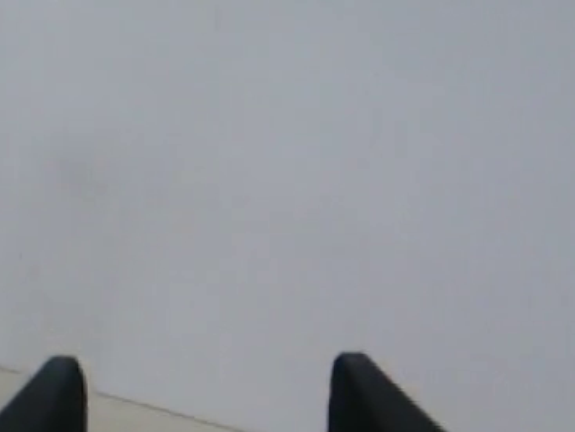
<question>What depth would a depth sensor at the camera report for point [55, 115]? Reply in plain English.</question>
<answer>44.5 cm or so.</answer>
<question>What depth would a depth sensor at the camera report for point [384, 248]? Reply in plain English.</question>
<answer>48.5 cm or so.</answer>
<question>What depth would a depth sensor at the camera report for point [289, 158]? Reply in plain English.</question>
<answer>46.1 cm or so.</answer>
<question>What depth would a depth sensor at the camera report for point [242, 270]? Reply in plain English.</question>
<answer>48.9 cm or so.</answer>
<question>What depth would a depth sensor at the camera report for point [93, 414]? Reply in plain English.</question>
<answer>10.0 cm or so.</answer>
